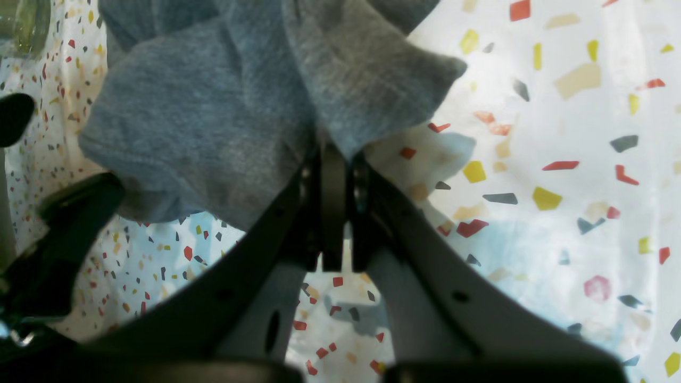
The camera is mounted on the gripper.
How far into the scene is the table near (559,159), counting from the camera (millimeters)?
146 millimeters.
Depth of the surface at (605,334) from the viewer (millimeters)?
146 millimeters.
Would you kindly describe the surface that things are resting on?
A white surface with colourful speckles
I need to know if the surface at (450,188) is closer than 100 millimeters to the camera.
No.
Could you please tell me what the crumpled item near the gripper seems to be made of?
It seems to be made of soft fabric.
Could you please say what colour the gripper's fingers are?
The gripper's fingers are black.
